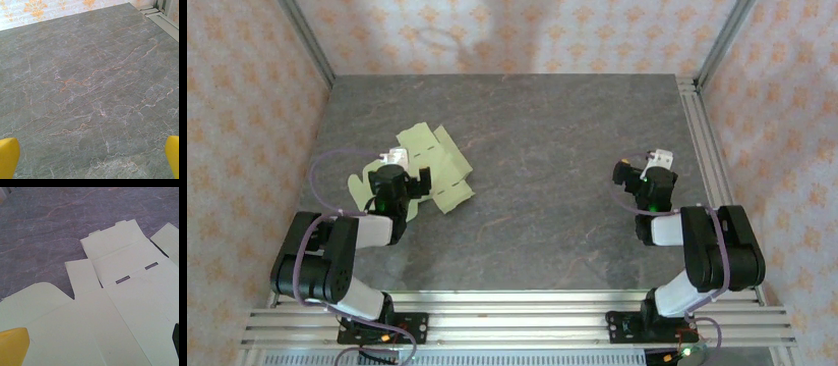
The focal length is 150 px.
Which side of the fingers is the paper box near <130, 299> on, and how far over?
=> 35 mm to the right.
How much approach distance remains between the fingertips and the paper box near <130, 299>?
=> Approximately 76 mm.
